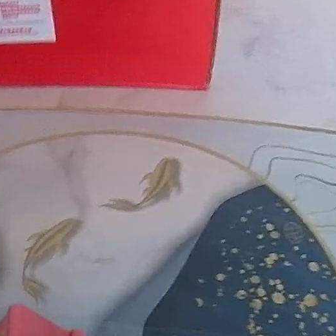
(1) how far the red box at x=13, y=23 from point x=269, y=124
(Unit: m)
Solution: 0.170 m
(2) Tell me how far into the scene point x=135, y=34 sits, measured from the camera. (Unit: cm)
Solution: 28.8 cm
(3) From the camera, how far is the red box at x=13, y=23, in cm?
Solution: 27.7 cm
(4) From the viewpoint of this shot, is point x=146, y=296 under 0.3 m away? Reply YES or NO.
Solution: YES
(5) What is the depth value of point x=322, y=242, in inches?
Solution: 9.5 in
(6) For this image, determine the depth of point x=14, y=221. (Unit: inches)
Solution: 9.2 in
